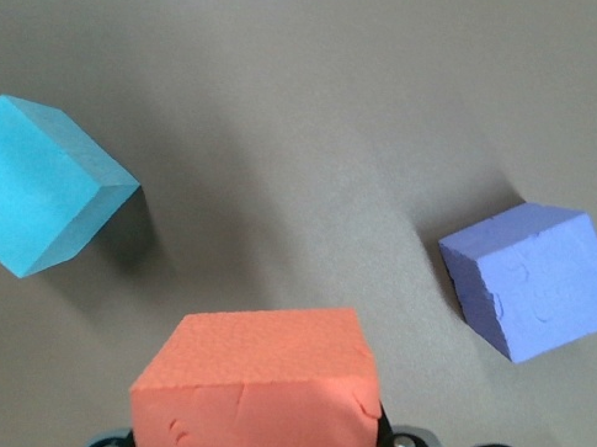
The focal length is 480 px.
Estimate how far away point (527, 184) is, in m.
0.283
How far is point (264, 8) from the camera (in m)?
0.266
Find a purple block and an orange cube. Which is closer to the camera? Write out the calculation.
Purple block: pixel (526, 267), depth: about 23.0 cm
Orange cube: pixel (255, 406), depth: about 10.8 cm
Depths: 10.8 < 23.0
Closer to the camera: orange cube
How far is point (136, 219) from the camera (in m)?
0.275
